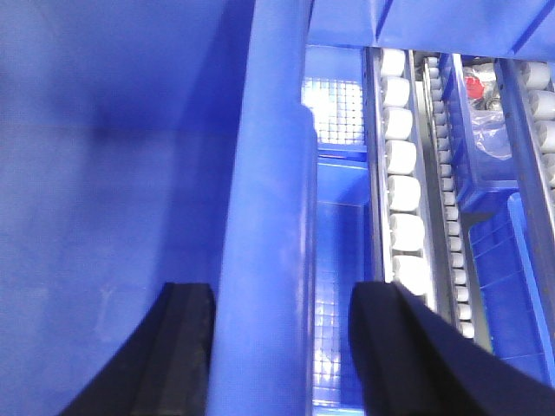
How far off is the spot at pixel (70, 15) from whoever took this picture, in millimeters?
roughly 230 mm
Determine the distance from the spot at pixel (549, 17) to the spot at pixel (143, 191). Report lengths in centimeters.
roughly 36.5 cm
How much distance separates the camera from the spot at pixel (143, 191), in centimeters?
roughly 30.2 cm
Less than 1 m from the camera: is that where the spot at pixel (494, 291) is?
yep
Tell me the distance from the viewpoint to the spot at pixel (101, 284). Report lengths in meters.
roughly 0.273 m
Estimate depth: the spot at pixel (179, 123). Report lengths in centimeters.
roughly 31.2 cm
